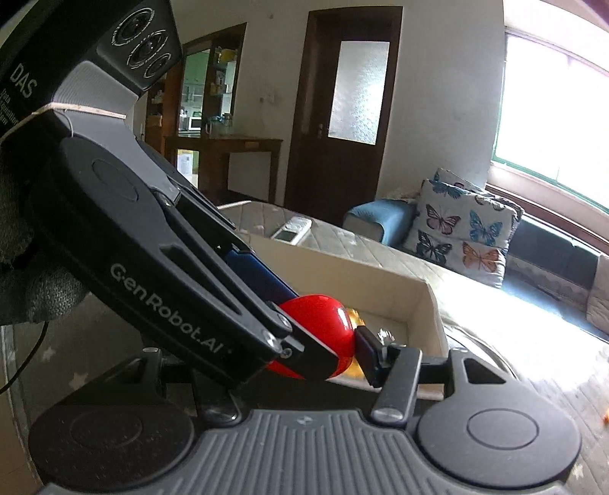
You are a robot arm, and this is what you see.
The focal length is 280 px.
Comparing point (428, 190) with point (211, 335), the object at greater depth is point (428, 190).
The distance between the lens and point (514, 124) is 179 cm.
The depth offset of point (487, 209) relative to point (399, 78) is -34 cm.
